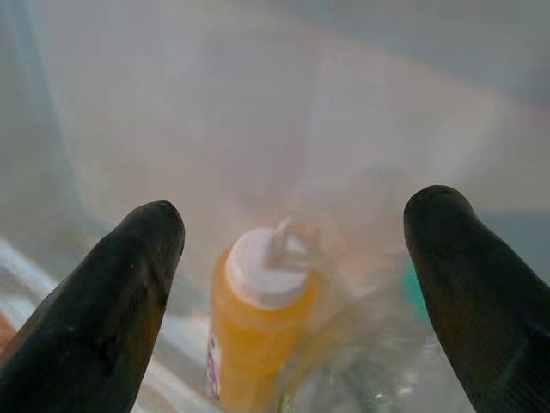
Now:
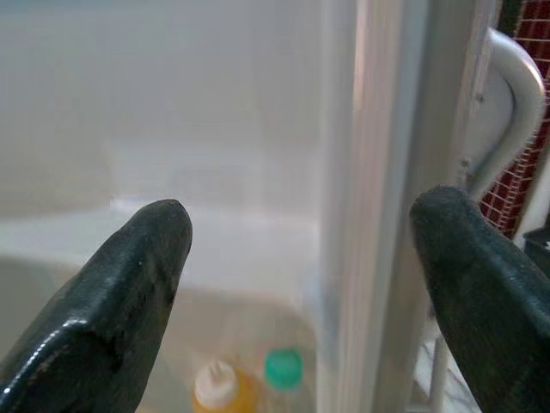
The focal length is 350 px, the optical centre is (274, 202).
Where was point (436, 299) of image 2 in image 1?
on the gripper
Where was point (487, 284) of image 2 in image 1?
on the gripper
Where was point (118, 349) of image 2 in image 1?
on the gripper
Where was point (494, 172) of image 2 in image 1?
out of view
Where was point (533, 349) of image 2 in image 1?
on the gripper
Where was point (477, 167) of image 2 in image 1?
out of view
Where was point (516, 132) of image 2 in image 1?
out of view
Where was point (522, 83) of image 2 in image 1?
out of view
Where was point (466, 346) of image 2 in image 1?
on the gripper
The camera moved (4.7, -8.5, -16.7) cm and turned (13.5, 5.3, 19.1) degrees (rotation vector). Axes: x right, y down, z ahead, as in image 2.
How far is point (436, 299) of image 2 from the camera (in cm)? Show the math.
In image 1: it moves with the camera, so can't triangulate
Depth ≈ 8.2 cm
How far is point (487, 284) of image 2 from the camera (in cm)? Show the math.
In image 1: it moves with the camera, so can't triangulate
Depth ≈ 6.6 cm
